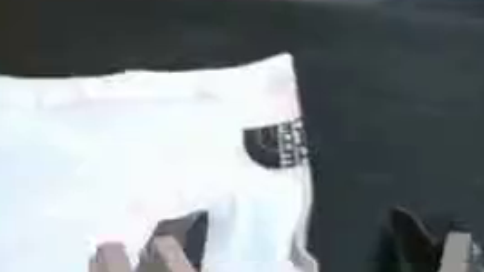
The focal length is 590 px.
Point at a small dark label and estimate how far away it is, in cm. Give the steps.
Location: (274, 144)
Endpoints: (246, 152), (305, 140)
Size in the image = √((305 − 246)² + (152 − 140)²) = 60 px
True size ≈ 2.6 cm
Depth = focal length × true size ÷ size in the image = 590 × 2.6 ÷ 60 = 25.6 cm
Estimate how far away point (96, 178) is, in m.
0.244
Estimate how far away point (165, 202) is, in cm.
23.4
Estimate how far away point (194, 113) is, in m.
0.272
